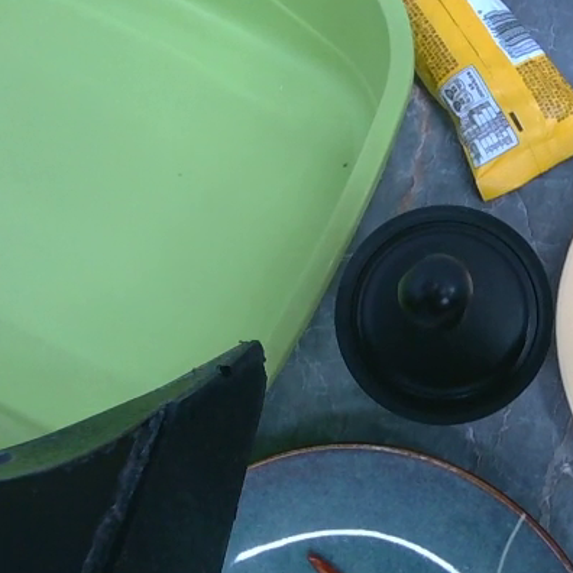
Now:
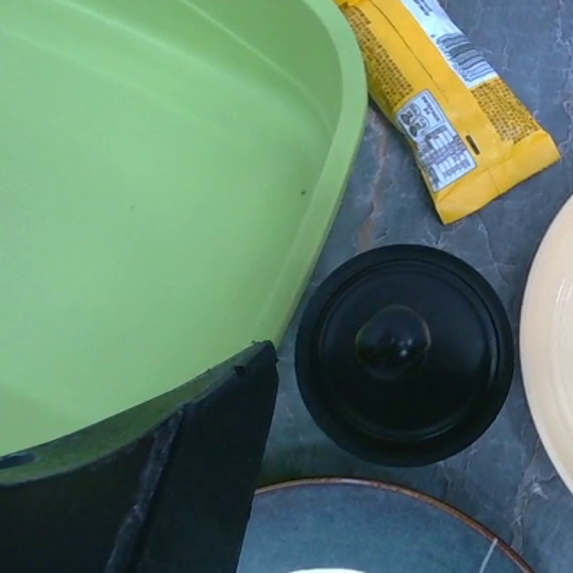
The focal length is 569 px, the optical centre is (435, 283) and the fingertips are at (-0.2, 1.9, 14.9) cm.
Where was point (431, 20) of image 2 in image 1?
out of view
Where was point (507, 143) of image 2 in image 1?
[550, 122]
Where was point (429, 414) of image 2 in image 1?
[466, 372]
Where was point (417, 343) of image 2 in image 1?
[459, 293]
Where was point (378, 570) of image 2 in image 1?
[406, 537]
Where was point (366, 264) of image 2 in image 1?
[409, 223]
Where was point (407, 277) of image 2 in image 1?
[450, 237]
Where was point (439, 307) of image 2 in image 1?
[481, 268]
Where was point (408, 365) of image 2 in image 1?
[449, 315]
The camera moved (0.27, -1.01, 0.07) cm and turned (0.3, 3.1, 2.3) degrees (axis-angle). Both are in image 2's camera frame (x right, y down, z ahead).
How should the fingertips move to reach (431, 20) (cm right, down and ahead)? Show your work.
Same point in image 1: out of view, so can't triangulate
Estimated depth ≈ 27.4 cm
Right of the camera = (x - centre x) · depth / focal length = (431 - 435) · 27.4 / 569 = -0.2 cm
Down from the camera = (y - centre y) · depth / focal length = (20 - 283) · 27.4 / 569 = -12.7 cm
From the fingertips = (right, down, depth) - fingertips = (-0.2, -12.7, 27.4) - (-0.2, 1.9, 14.9) = (0.0, -14.6, 12.5) cm
Between the fingers? no
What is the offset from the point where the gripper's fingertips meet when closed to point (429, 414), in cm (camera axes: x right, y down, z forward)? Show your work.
Same point in image 1: (466, 372)
Lens distortion: small
Corrected for the turn = (466, 372) rotated by (-0.3, -3.1, -2.3) degrees = (439, 374)
Shift in y = 374 - 414 = -40 px
Pixels from centre = 374 - 283 = 91 px
Depth = (focal length · move down - pixels from centre · move ahead) / shift = (569 · (-1.01) - 91 · 0.07) / (-40) = (-574.69 - 6.37) / (-40) = -581.06 / (-40) = 14.5 cm
Right of the camera = (x - centre x) · depth / focal length = (429 - 435) · 14.5 / 569 = -0.2 cm
Down from the camera = (y - centre y) · depth / focal length = (414 - 283) · 14.5 / 569 = 3.3 cm
From the fingertips = (right, down, depth) - fingertips = (-0.2, 3.3, 14.5) - (-0.2, 1.9, 14.9) = (0.0, 1.4, -0.4) cm
Between the fingers? yes
